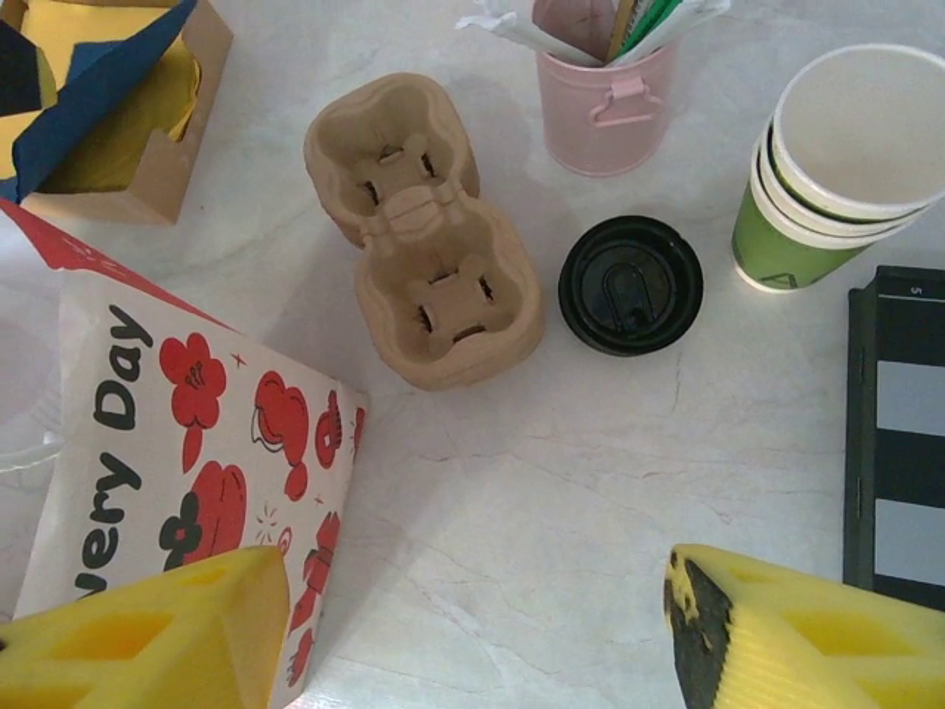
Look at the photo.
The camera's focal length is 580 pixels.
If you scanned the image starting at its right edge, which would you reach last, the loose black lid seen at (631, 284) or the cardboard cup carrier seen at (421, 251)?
the cardboard cup carrier
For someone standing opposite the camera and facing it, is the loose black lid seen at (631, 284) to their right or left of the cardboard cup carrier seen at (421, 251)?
left
